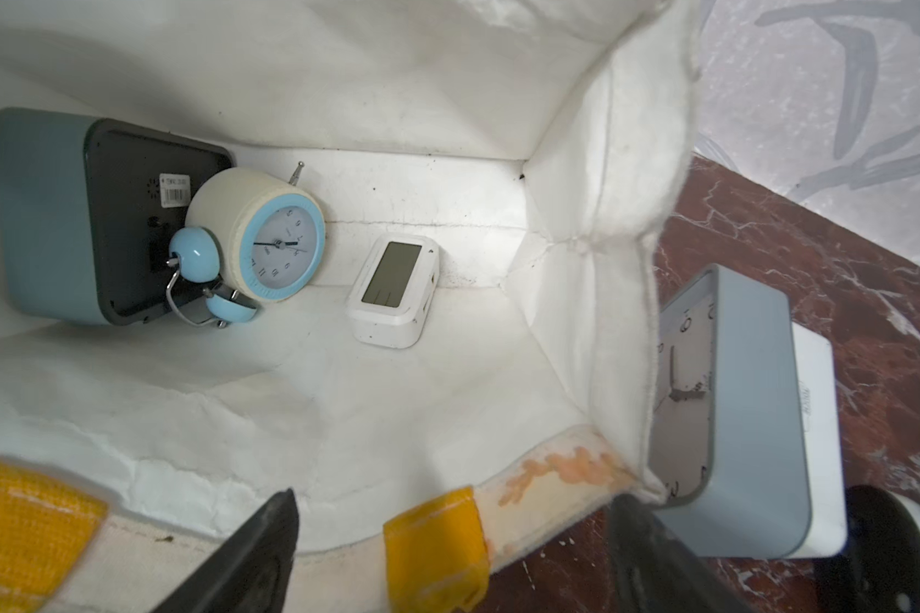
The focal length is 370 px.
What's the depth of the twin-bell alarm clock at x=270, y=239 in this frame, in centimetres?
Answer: 25.3 centimetres
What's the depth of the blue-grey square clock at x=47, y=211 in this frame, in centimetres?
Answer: 16.8 centimetres
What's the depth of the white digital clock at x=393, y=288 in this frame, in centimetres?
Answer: 27.0 centimetres
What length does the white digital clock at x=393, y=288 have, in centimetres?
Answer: 8.9 centimetres
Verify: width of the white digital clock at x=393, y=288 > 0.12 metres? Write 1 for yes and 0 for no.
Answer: 0
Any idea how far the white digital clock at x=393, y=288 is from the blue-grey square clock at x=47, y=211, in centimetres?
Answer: 17.8 centimetres
